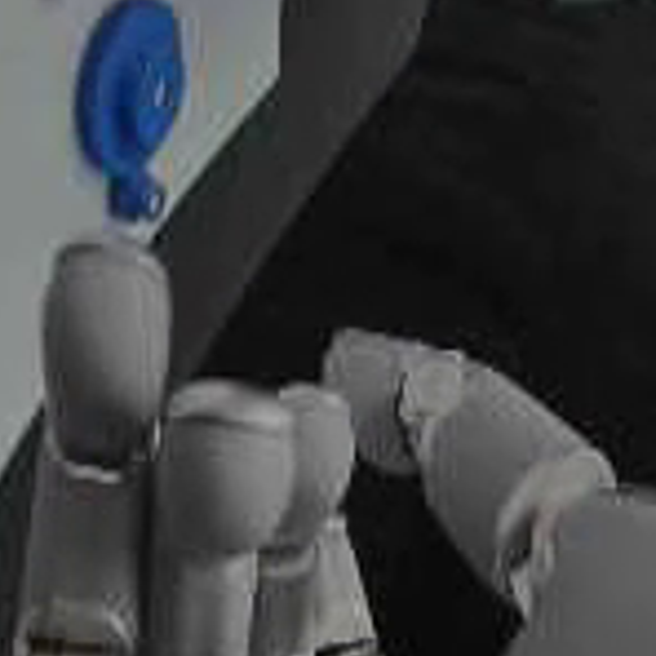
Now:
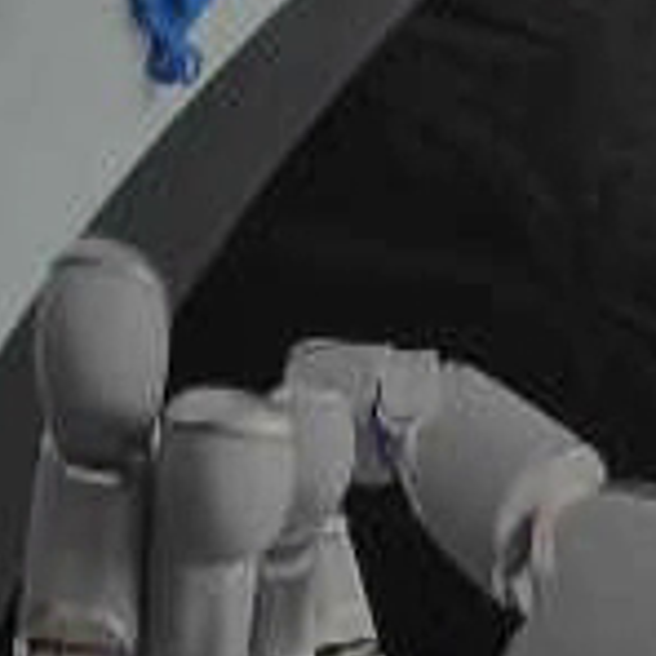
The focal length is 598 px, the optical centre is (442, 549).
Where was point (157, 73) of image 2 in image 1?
[118, 212]
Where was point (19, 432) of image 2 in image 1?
[5, 590]
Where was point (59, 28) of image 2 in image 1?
[4, 194]
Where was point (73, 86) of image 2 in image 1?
[26, 248]
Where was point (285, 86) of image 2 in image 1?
[265, 183]
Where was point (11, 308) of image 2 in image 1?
out of view
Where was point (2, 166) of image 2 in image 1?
out of view
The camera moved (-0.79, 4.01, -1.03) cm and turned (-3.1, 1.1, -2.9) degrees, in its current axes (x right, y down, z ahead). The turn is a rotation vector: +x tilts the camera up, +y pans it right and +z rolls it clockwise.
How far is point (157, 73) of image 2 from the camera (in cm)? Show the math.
Match in image 1: (118, 212)
Lens distortion: too large to triangulate
Depth ≈ 23.0 cm
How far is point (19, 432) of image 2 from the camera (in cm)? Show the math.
Match in image 1: (5, 590)
Lens distortion: too large to triangulate
Depth ≈ 25.9 cm
